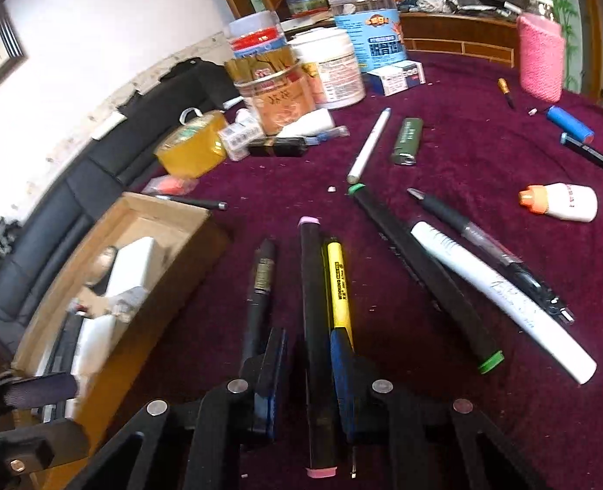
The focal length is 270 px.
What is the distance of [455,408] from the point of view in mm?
59

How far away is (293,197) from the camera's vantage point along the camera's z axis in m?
0.228

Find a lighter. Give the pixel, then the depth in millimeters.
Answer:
[408, 140], 217 millimeters

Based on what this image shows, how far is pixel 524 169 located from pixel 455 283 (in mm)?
147

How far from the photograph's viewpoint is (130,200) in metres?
0.287

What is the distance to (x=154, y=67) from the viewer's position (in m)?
1.078

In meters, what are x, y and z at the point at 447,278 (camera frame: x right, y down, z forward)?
(0.077, 0.017, 0.124)

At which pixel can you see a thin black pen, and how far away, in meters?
[260,287], 0.164 meters

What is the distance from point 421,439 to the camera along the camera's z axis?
0.163 feet

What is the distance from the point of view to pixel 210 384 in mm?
141

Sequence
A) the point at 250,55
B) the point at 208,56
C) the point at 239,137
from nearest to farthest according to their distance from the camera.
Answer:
the point at 250,55 < the point at 239,137 < the point at 208,56

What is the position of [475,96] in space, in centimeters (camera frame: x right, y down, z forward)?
(23.6, -21.1, 26.8)

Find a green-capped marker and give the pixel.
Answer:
[423,279]

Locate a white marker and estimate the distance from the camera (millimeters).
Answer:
(497,300), 112 millimeters

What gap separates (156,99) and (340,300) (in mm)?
1343

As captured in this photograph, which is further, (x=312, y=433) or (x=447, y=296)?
(x=447, y=296)

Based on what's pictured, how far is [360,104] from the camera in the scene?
0.318 metres

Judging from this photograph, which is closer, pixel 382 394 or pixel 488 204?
pixel 382 394

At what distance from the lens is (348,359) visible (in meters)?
0.091

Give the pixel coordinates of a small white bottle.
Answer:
(564,203)

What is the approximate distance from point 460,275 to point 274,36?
29.2 cm

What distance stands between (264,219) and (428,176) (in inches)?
5.54
